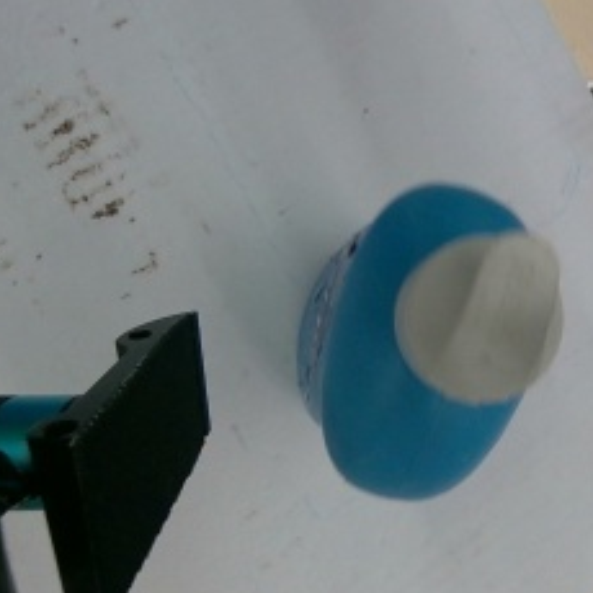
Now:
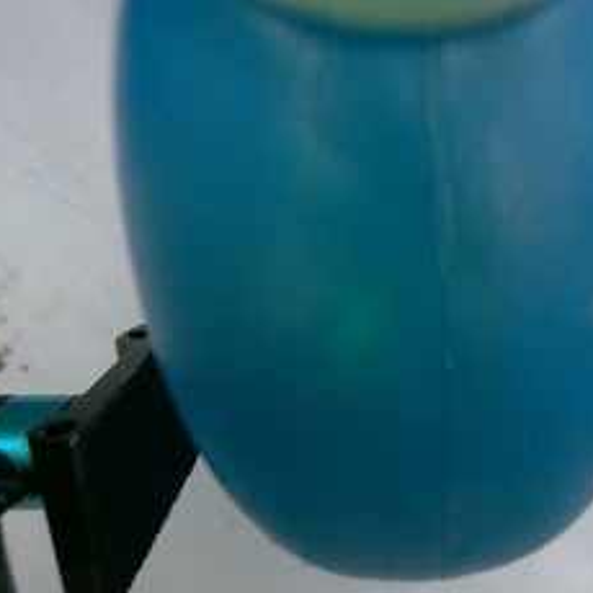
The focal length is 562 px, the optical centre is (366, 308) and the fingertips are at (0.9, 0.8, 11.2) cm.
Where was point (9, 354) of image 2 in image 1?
[122, 205]
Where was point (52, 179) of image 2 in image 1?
[180, 68]
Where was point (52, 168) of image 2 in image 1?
[182, 59]
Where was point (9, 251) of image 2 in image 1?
[135, 121]
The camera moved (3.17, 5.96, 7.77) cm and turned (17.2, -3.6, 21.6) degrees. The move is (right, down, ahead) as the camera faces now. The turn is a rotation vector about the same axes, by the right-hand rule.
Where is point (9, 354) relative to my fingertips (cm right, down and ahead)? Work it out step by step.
Match in image 1: (122, 205)
Lens distortion: small
Corrected for the turn = (122, 205) rotated by (-17.2, 3.6, -21.6) degrees = (170, 461)
Disparity in x = 170 - 9 = 161 px
Pixels from centre = 170 - 366 = -196 px
Depth = (focal length * move right - pixels from centre * move ahead) / disparity = (562 * 3.17 - (-196) * 7.77) / 161 = (1781.54 - (-1522.92)) / 161 = 3304.46 / 161 = 20.5 cm
Right of the camera ≈ -13.2 cm
Down from the camera ≈ 1.7 cm
Offset = (right, down, depth) - fingertips = (-13.2, 1.7, 20.5) - (0.9, 0.8, 11.2) = (-14.1, 0.9, 9.3) cm
If I closed now, would that point be between the fingertips? no
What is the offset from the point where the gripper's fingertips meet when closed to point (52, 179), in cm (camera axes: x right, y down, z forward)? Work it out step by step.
Match in image 1: (180, 68)
Lens distortion: small
Corrected for the turn = (180, 68) rotated by (-17.2, 3.6, -21.6) degrees = (189, 319)
Disparity in y = 319 - 179 = 140 px
Pixels from centre = 319 - 308 = 11 px
Depth = (focal length * move down - pixels from centre * move ahead) / disparity = (562 * 5.96 - 11 * 7.77) / 140 = (3349.52 - 85.47) / 140 = 3264.05 / 140 = 23.3 cm
Right of the camera = (x - centre x) * depth / focal length = (52 - 366) * 23.3 / 562 = -13.0 cm
Down from the camera = (y - centre y) * depth / focal length = (179 - 308) * 23.3 / 562 = -5.3 cm
Offset = (right, down, depth) - fingertips = (-13.0, -5.3, 23.3) - (0.9, 0.8, 11.2) = (-13.9, -6.1, 12.1) cm
If I closed now, would that point be between the fingertips? no
